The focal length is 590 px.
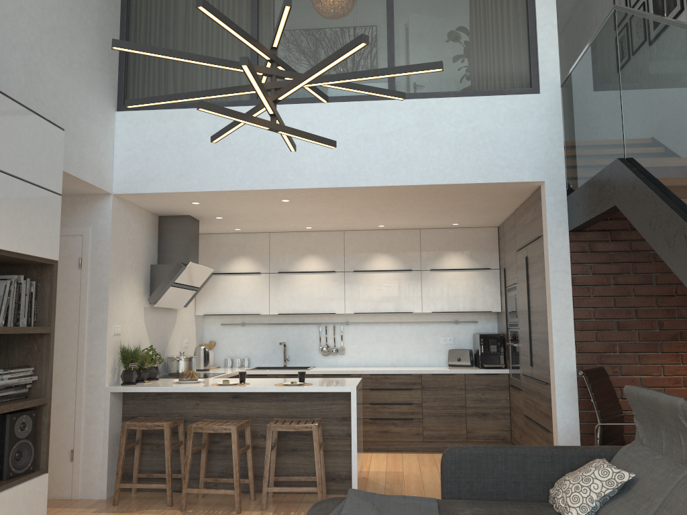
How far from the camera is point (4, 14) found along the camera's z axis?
11.6 ft

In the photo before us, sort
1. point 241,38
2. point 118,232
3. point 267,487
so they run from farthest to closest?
point 118,232, point 267,487, point 241,38

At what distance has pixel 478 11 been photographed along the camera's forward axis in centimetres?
483

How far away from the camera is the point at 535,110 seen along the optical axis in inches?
183

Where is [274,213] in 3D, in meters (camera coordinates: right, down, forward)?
(-0.67, -0.43, 5.76)

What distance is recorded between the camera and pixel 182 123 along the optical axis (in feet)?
16.0

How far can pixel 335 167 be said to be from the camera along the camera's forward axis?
473 centimetres

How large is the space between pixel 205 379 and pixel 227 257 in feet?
6.17

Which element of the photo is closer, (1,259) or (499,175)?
(1,259)

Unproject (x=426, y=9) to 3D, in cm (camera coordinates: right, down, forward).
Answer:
(68, -203, 487)

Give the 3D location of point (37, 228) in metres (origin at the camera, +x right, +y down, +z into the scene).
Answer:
(-1.67, -0.16, 3.25)

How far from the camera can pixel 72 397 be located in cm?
469

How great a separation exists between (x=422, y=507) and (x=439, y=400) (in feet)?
11.3

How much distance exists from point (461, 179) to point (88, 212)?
3022 mm

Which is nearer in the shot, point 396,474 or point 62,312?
point 62,312

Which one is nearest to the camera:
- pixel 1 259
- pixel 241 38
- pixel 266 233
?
pixel 241 38

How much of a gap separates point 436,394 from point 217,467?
2476 millimetres

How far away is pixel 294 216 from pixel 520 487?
3526 mm

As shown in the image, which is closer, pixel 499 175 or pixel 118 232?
pixel 499 175

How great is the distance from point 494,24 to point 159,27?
2800mm

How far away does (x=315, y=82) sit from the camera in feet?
6.80

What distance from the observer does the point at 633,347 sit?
4376 millimetres

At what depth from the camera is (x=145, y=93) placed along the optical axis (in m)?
4.99
